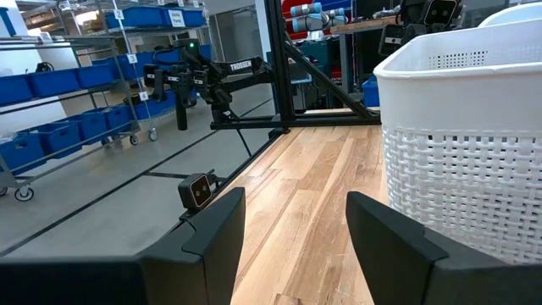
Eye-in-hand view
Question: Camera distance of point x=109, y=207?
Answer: The camera is 209.5 cm from point x=109, y=207.

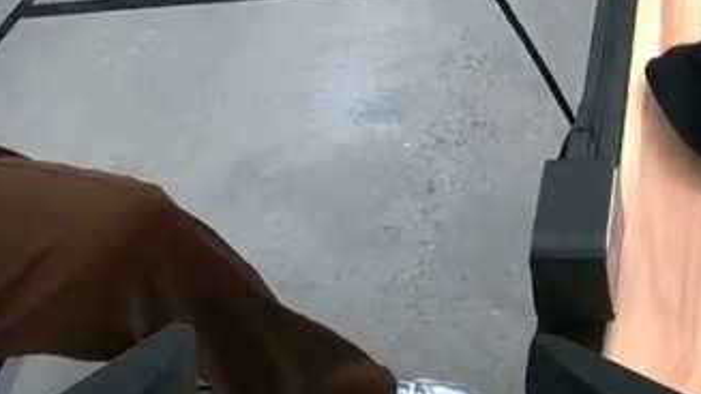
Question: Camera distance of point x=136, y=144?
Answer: The camera is 163.4 cm from point x=136, y=144.

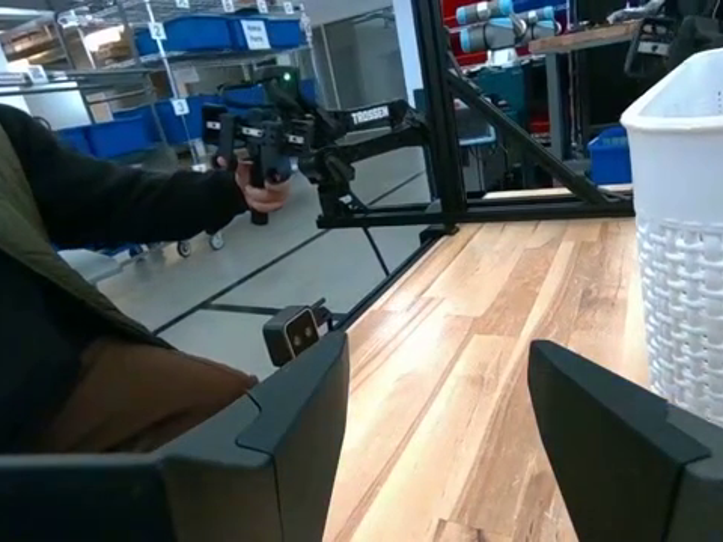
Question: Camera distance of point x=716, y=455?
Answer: The camera is 5.6 cm from point x=716, y=455.

